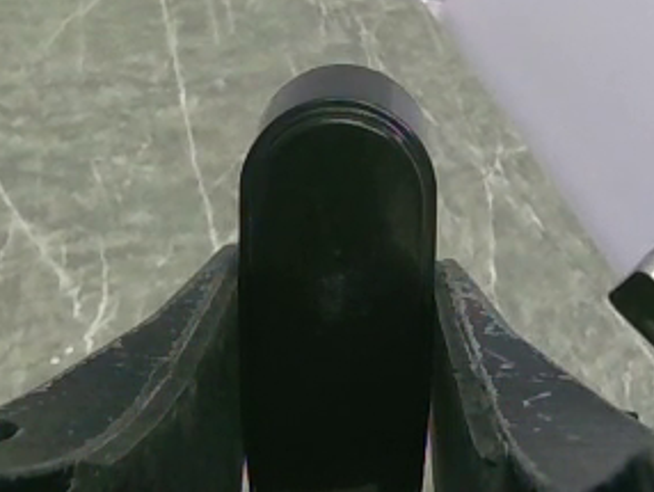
Measured from the camera, the surface at 101,236 is 22.3 inches away.
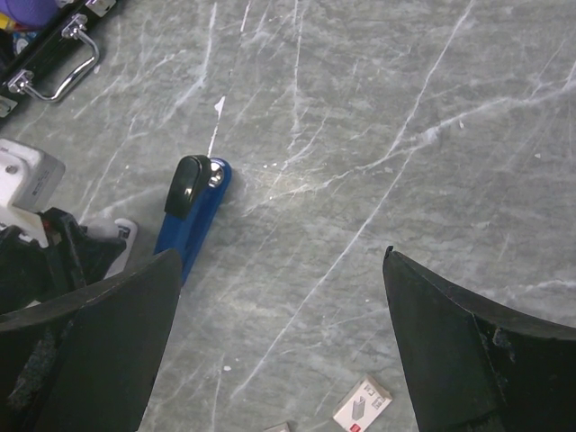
Measured from the camera, the surface at 157,275 is 4.9 inches away.
